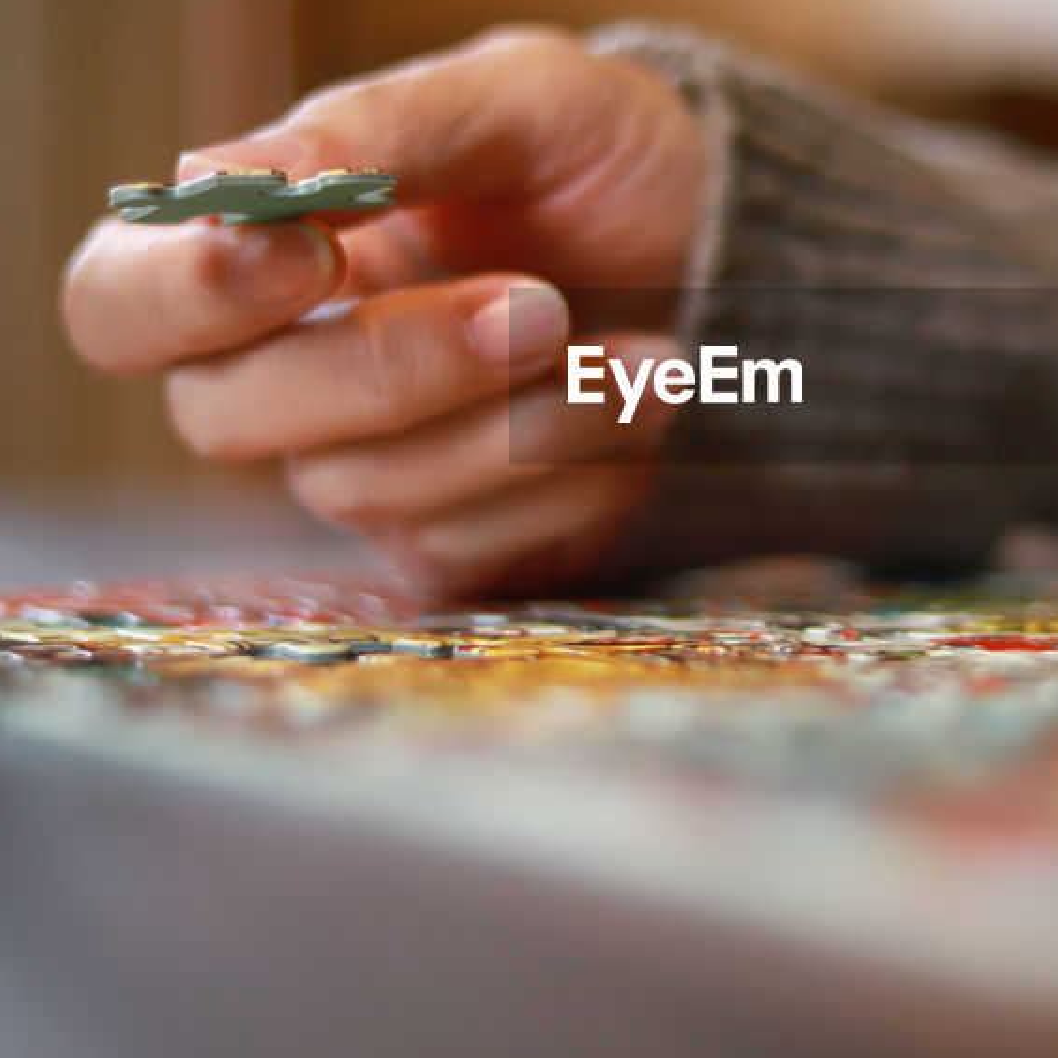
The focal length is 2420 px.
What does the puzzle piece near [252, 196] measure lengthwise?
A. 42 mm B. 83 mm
A. 42 mm

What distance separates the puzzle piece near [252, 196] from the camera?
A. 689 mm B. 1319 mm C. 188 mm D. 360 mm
D. 360 mm

